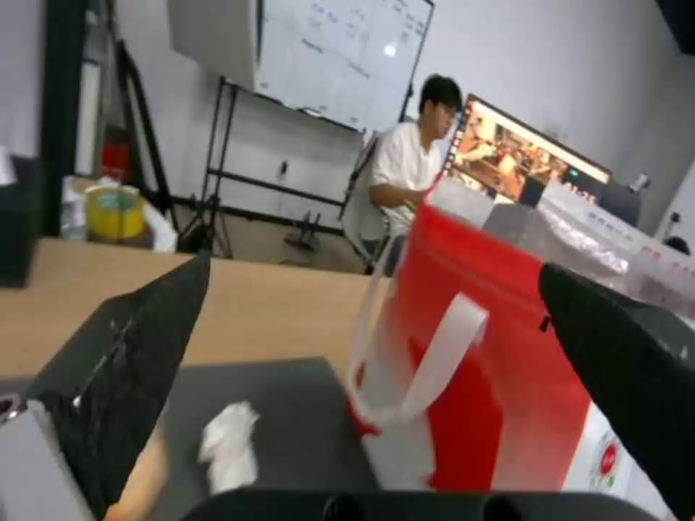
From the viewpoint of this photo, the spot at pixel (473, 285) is 26.1 centimetres away.
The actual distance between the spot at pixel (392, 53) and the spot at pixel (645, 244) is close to 300.5 centimetres.
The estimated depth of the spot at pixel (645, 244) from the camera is 41.9 centimetres.
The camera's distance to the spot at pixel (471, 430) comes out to 28.1 centimetres.
